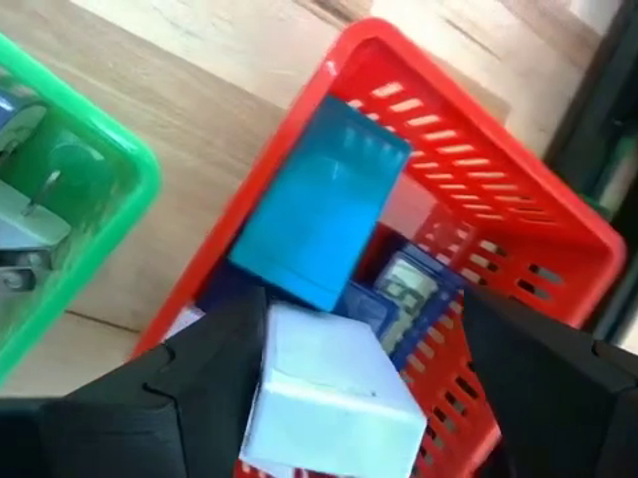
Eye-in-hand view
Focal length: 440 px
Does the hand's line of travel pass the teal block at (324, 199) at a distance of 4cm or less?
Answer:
Yes.
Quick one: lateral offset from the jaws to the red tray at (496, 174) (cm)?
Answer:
Close to 3.9cm right.
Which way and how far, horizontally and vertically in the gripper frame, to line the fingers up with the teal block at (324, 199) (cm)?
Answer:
The sideways and vertical offset from the gripper's axis to the teal block at (324, 199) is 1.4cm left and 2.0cm up.
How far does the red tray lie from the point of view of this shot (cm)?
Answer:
That's 13.5cm.
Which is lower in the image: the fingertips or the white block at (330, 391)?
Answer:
In the image, the white block at (330, 391) appears lower than the fingertips.
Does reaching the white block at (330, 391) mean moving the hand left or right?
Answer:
That's left.
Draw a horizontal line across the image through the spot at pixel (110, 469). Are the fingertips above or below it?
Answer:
The fingertips appear above the spot at pixel (110, 469) in the image.
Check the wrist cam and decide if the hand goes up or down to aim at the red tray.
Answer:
It has to go up to point at the red tray.
